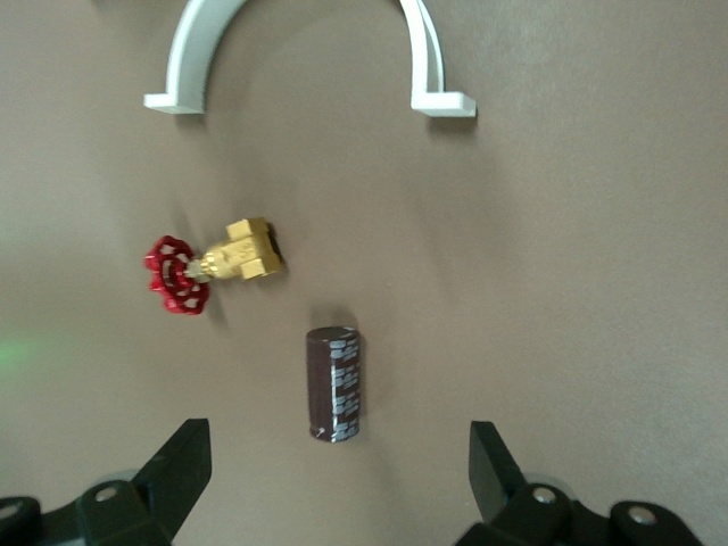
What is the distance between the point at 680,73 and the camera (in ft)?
0.626

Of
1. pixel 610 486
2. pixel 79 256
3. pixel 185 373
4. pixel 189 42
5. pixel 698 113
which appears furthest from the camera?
pixel 79 256

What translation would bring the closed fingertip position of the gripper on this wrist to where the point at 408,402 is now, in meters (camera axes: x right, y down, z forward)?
(0.035, 0.011, 0.095)

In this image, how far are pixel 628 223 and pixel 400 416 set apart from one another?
6.29 inches

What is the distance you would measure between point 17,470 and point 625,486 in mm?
511

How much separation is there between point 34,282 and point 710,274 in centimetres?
47.1

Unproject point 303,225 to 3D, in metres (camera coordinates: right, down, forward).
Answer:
(-0.039, -0.032, 0.269)

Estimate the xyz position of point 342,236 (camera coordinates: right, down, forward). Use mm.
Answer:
(-15, -25, 260)

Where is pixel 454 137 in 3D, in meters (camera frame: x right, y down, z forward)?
(0.045, -0.073, 0.229)

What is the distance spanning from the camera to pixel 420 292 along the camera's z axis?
0.813ft

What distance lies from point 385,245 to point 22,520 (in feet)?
0.629

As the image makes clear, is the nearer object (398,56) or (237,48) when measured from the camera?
(398,56)

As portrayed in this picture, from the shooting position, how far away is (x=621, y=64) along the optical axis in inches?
7.80

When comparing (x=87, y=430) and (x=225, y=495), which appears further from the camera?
(x=87, y=430)

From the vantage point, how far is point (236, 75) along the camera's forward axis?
0.895 feet

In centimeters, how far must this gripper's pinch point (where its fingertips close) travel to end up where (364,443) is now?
11.8

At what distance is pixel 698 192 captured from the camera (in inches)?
7.64

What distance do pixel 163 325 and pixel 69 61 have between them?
0.207 metres

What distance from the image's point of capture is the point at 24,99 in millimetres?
345

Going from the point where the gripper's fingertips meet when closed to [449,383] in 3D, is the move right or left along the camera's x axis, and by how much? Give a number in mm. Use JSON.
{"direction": "right", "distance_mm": 57}

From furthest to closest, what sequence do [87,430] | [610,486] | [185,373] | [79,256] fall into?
[87,430]
[79,256]
[185,373]
[610,486]

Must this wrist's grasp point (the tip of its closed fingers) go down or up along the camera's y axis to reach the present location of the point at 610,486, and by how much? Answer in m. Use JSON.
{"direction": "down", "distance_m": 0.045}

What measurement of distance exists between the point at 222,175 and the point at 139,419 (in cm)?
20.7

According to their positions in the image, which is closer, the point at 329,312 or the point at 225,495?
the point at 329,312

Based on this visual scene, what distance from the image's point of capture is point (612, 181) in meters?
0.206

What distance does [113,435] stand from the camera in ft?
1.184

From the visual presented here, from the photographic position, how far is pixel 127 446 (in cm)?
35.6
